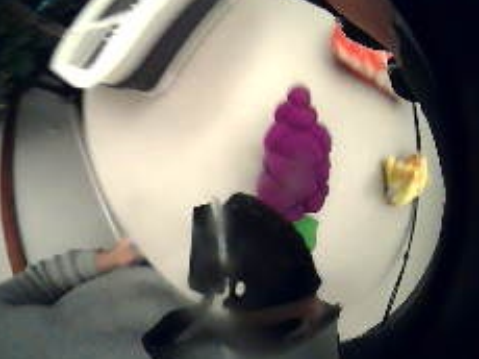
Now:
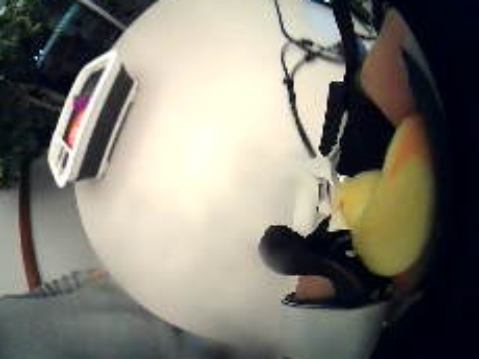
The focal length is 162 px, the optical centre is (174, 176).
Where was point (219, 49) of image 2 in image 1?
out of view
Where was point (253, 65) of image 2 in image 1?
out of view
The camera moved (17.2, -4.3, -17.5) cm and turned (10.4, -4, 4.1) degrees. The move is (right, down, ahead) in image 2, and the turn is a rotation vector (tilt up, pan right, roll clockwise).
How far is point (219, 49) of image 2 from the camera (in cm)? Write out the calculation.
Match in image 1: out of view, so can't triangulate
Depth ≈ 28.7 cm
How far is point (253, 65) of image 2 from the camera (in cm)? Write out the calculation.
Match in image 1: out of view, so can't triangulate
Depth ≈ 24.1 cm
